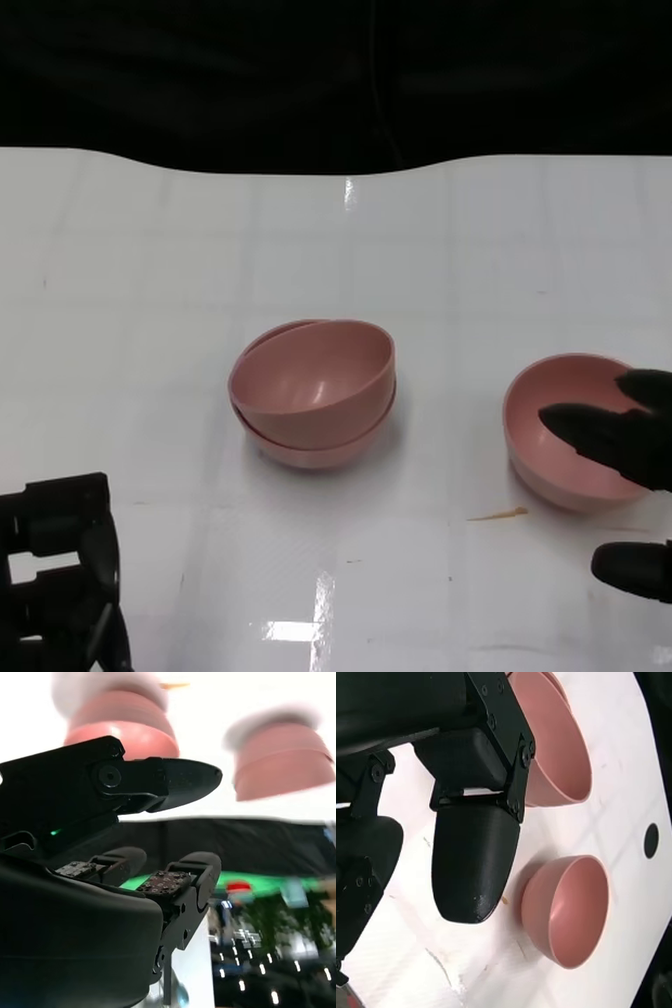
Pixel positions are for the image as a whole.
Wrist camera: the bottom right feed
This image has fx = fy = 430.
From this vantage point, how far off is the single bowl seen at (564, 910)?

51.5 cm

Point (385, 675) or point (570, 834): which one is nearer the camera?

point (385, 675)

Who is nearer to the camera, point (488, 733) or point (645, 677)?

point (488, 733)

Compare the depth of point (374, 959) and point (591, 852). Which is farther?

point (591, 852)

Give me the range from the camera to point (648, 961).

76.6 cm

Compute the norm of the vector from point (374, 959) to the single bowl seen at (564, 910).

25.5 cm

